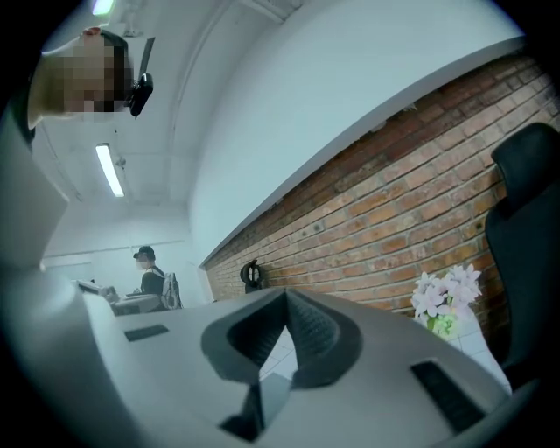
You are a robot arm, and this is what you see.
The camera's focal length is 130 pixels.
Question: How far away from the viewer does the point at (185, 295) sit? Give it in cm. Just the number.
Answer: 228.5

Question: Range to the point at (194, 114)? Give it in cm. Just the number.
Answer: 127.2

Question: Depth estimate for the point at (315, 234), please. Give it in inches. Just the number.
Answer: 25.1

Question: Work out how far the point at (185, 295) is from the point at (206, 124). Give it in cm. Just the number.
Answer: 332.1

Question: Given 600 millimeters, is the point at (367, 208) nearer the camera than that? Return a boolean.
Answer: true

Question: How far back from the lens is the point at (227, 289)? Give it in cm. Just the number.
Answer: 166.4

